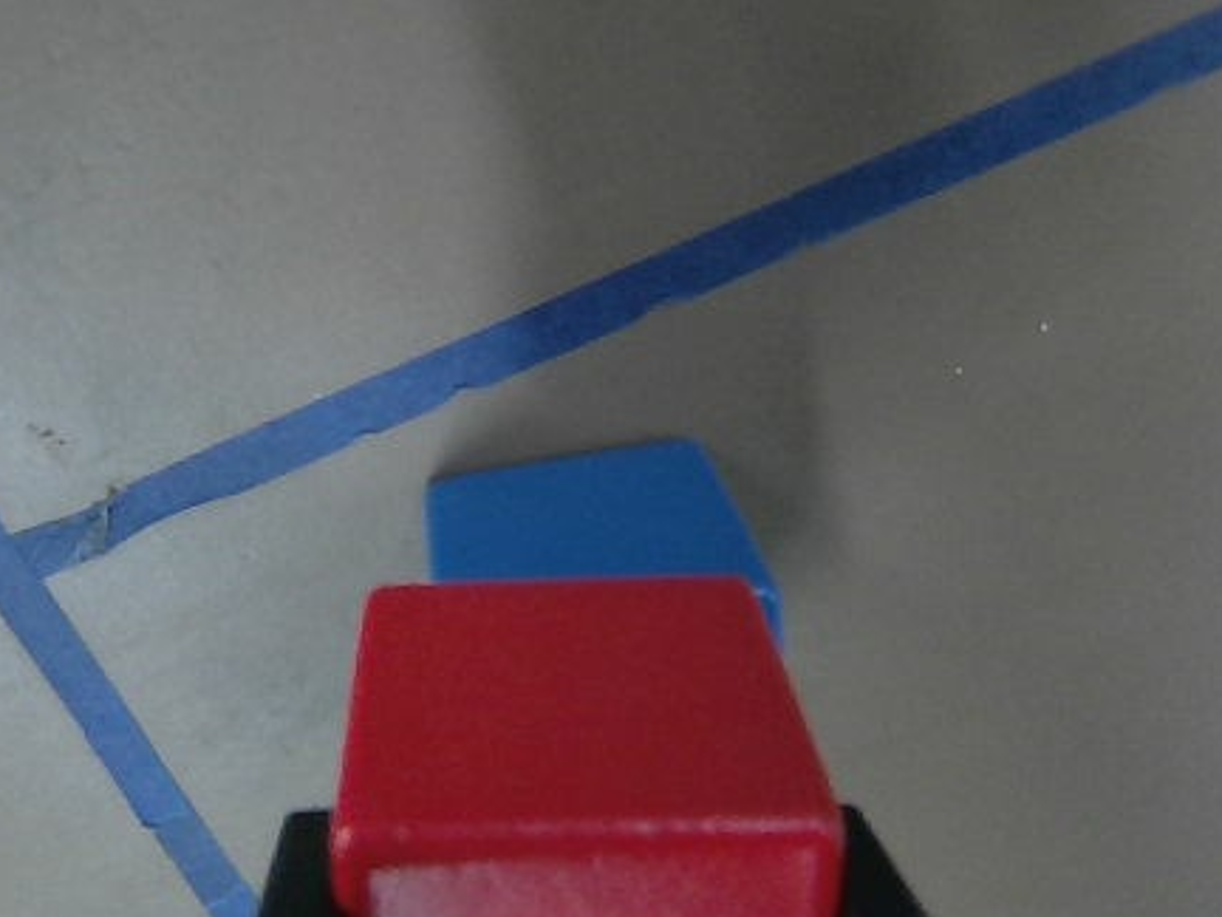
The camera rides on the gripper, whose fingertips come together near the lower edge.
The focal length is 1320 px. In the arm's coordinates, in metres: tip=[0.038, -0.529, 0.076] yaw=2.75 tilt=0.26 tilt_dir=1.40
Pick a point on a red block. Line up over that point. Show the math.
Red block: at (589, 841)
Going straight down, the gripper lands at: (569, 878)
Error right in the image ≈ -0.001 m
Error up in the image ≈ 0.022 m
Image right, in the arm's axes = (cos(yaw), sin(yaw)) = (cos(2.75), sin(2.75)) = (-0.924, 0.382)
Image up, in the arm's axes = (-sin(yaw), cos(yaw)) = (-0.382, -0.924)
Move = error right × image right + error up × image up = -0.001 × (-0.924, 0.382) + 0.022 × (-0.382, -0.924) = (-0.007, -0.021) m
New position = tip + move = (0.038, -0.529) + (-0.007, -0.021) = (0.031, -0.550) m
Distance to move = √((-0.007)² + (-0.021)²) = 0.022 m
Lined up to begin with (within 0.02 m)? 0.022 ≥ 0.02, so no
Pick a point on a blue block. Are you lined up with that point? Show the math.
Blue block: at (626, 510)
Going straight down, the gripper lands at: (569, 878)
Error right in the image ≈ 0.017 m
Error up in the image ≈ 0.021 m
Image right, in the arm's axes = (cos(yaw), sin(yaw)) = (cos(2.75), sin(2.75)) = (-0.924, 0.382)
Image up, in the arm's axes = (-sin(yaw), cos(yaw)) = (-0.382, -0.924)
Move = error right × image right + error up × image up = 0.017 × (-0.924, 0.382) + 0.021 × (-0.382, -0.924) = (-0.024, -0.013) m
New position = tip + move = (0.038, -0.529) + (-0.024, -0.013) = (0.014, -0.542) m
Distance to move = √((-0.024)² + (-0.013)²) = 0.027 m
Lined up (within 0.02 m)? 0.027 ≥ 0.02, so no
